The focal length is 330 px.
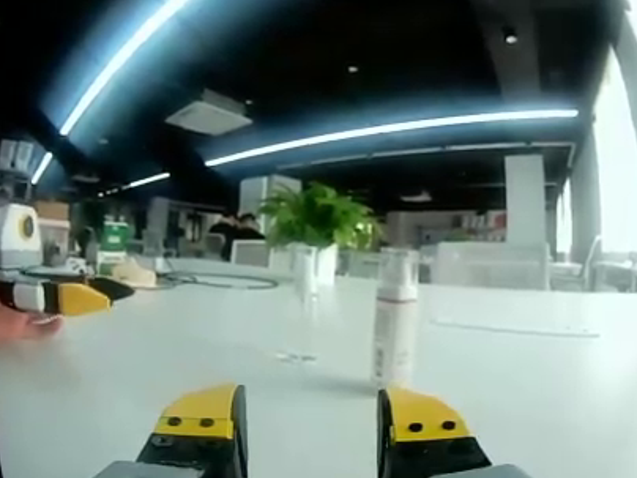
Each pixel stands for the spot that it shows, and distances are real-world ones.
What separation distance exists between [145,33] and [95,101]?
1.871 meters

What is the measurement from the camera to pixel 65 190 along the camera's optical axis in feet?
15.255

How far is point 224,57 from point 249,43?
346mm

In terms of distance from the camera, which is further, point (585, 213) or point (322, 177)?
point (322, 177)

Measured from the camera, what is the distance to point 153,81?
3085 millimetres

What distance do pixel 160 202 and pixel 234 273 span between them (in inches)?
186.74

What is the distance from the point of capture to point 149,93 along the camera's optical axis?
10.876 ft

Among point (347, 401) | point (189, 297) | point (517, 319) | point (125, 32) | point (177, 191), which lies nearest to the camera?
point (347, 401)

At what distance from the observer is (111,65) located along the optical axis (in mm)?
2416

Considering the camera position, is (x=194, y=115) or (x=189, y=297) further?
(x=194, y=115)

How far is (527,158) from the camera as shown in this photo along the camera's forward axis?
4504mm

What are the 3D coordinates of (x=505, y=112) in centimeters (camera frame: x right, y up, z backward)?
(219.7, 148.1, -329.7)

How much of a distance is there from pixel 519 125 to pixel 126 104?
5.127m

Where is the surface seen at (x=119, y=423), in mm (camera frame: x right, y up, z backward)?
(-128, -119, -162)

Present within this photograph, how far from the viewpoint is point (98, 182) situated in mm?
5007

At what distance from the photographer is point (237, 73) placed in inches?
121.90

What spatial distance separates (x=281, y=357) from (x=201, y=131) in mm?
4442

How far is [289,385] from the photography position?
26.7 centimetres

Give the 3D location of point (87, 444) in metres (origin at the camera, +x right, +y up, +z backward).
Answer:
(-0.133, -0.118, -0.130)

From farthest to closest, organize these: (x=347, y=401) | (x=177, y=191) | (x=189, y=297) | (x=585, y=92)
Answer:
(x=177, y=191) → (x=585, y=92) → (x=189, y=297) → (x=347, y=401)

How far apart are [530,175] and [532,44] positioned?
2826mm

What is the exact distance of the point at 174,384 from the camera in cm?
24.2

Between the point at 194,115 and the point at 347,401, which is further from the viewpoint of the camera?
the point at 194,115
